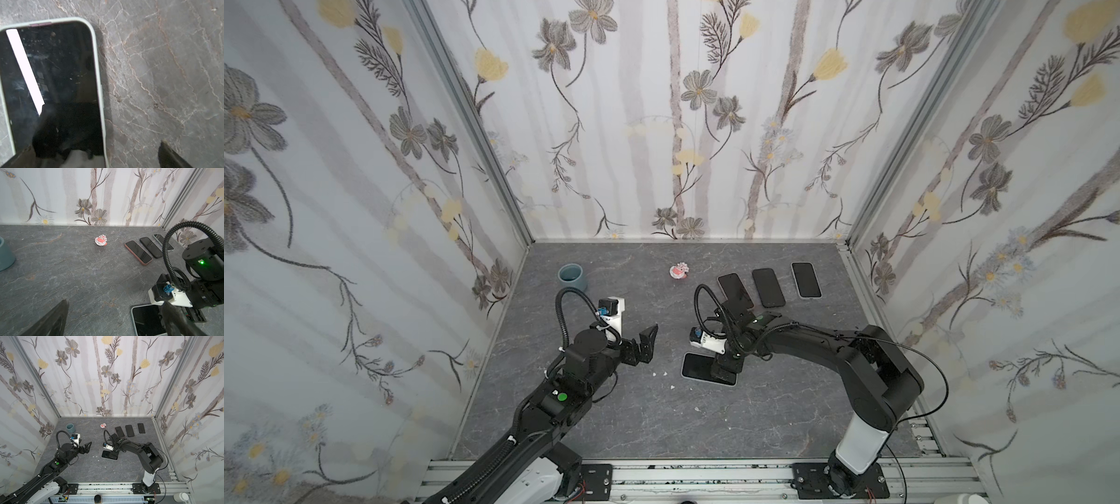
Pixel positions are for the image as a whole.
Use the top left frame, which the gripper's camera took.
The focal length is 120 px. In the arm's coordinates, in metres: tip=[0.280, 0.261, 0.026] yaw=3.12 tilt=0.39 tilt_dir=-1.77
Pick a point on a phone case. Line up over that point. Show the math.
Phone case: at (98, 82)
Going straight down, the gripper lands at: (93, 143)
Error right in the image ≈ 0.003 m
Error up in the image ≈ 0.049 m
Image right, in the arm's axes = (cos(yaw), sin(yaw)) = (cos(3.12), sin(3.12)) = (-1.000, 0.022)
Image up, in the arm's axes = (-sin(yaw), cos(yaw)) = (-0.022, -1.000)
Move = error right × image right + error up × image up = 0.003 × (-1.000, 0.022) + 0.049 × (-0.022, -1.000) = (-0.004, -0.049) m
Goal = tip + move = (0.280, 0.261) + (-0.004, -0.049) = (0.276, 0.212) m
Distance to move = √((-0.004)² + (-0.049)²) = 0.049 m
Lined up before moving (within 0.02 m)? 0.049 ≥ 0.02, so no
